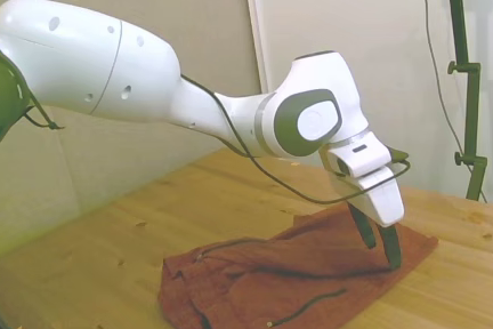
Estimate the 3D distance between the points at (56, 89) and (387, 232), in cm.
47.9
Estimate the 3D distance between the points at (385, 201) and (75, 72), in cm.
41.4
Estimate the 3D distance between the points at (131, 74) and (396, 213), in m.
0.390
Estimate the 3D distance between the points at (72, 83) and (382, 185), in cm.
40.3
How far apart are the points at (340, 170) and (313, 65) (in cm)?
15.8
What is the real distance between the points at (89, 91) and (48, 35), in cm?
6.4
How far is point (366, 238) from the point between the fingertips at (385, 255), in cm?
4.5
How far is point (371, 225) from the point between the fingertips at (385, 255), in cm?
5.4
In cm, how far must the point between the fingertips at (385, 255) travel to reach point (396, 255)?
5.6
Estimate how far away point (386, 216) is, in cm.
61.3
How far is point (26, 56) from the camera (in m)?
0.411
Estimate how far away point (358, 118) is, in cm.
66.3
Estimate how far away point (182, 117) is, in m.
0.605
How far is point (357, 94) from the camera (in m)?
0.665
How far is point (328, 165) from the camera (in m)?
0.681
